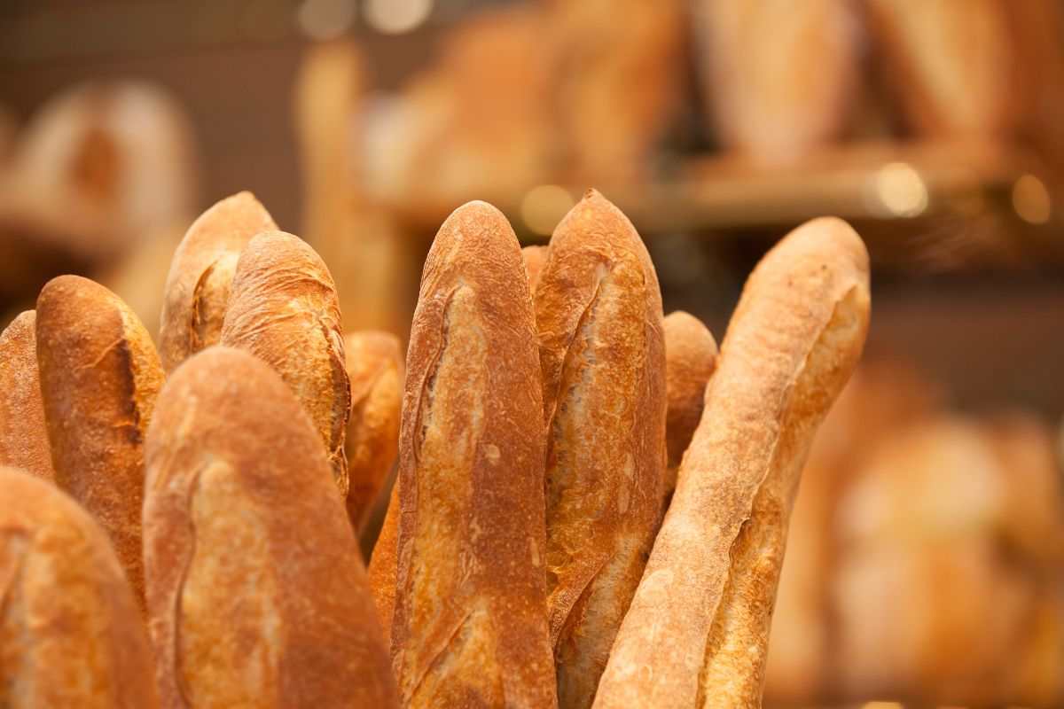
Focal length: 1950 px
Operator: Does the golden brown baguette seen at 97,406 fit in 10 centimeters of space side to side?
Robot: Yes
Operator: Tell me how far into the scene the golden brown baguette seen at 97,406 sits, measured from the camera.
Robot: About 99.8 centimeters
